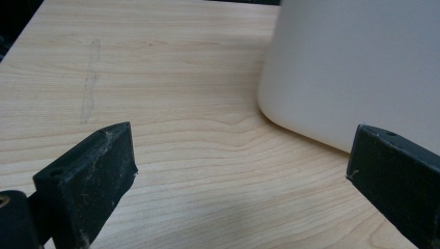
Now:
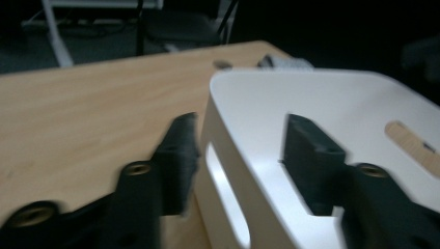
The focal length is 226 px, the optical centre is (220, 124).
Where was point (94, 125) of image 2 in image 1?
[215, 33]
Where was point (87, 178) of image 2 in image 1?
[205, 61]
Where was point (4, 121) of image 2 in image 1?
[149, 18]
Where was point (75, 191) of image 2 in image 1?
[194, 66]
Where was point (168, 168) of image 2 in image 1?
on the gripper
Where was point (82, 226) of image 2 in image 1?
on the gripper
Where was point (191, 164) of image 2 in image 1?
on the gripper
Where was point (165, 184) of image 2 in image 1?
on the gripper
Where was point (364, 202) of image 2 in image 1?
on the gripper
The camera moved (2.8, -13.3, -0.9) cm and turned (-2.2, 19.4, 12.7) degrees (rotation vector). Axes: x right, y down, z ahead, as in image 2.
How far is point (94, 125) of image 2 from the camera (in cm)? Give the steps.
Same point in image 1: (215, 33)
Lens distortion: small
With the camera's turn undone = (215, 33) rotated by (2.2, -19.4, -12.7) degrees = (111, 27)
Parallax in y = 27 - 125 = -98 px
Pixels from centre = 27 - 124 = -97 px
Depth = (focal length * move down - pixels from centre * move ahead) / parallax = (226 * (-13.3) - (-97) * (-0.9)) / (-98) = (-3005.8 - 87.3) / (-98) = -3093.1 / (-98) = 31.6 cm
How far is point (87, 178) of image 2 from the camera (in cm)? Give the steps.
Same point in image 1: (205, 61)
Lens distortion: small
With the camera's turn undone = (205, 61) rotated by (2.2, -19.4, -12.7) degrees = (106, 59)
Parallax in y = 59 - 178 = -119 px
Pixels from centre = 59 - 124 = -65 px
Depth = (focal length * move down - pixels from centre * move ahead) / parallax = (226 * (-13.3) - (-65) * (-0.9)) / (-119) = (-3005.8 - 58.5) / (-119) = -3064.3 / (-119) = 25.8 cm
